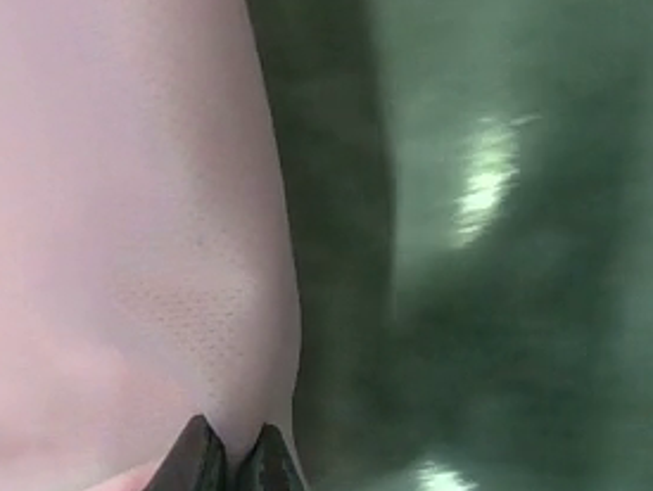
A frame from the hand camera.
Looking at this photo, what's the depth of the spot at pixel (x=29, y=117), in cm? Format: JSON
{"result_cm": 16.7}
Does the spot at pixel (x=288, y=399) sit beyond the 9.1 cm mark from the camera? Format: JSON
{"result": true}
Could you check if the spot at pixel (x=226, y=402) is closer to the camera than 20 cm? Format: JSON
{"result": true}
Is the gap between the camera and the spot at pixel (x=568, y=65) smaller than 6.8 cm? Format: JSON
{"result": false}
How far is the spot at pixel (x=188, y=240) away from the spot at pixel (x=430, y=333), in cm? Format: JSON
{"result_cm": 4.4}
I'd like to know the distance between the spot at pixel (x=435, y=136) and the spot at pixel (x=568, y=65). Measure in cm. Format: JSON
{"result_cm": 2.2}
